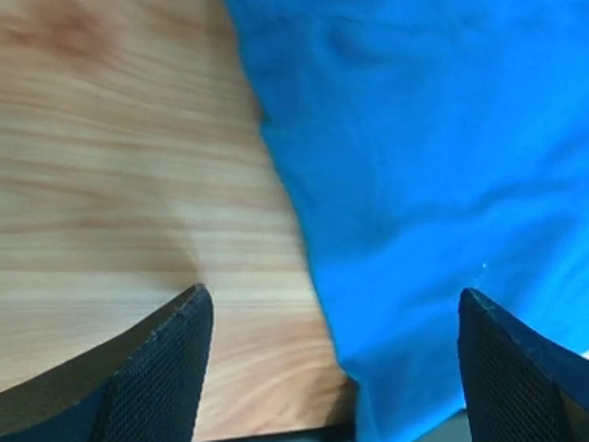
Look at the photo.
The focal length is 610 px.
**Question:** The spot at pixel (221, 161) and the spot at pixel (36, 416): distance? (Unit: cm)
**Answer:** Measured in 3D, the distance from the spot at pixel (221, 161) to the spot at pixel (36, 416) is 7.3cm.

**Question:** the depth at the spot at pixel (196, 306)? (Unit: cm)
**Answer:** The spot at pixel (196, 306) lies at roughly 13.4cm from the camera.

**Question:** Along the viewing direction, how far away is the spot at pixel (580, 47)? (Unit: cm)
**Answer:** The spot at pixel (580, 47) has a depth from the camera of 15.5cm.

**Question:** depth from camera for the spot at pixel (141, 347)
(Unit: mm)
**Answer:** From the viewpoint of this photo, the spot at pixel (141, 347) is 103mm away.

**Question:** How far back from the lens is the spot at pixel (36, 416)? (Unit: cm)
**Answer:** The z-distance from the camera to the spot at pixel (36, 416) is 7.4cm.

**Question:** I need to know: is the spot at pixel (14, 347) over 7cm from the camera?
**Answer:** yes

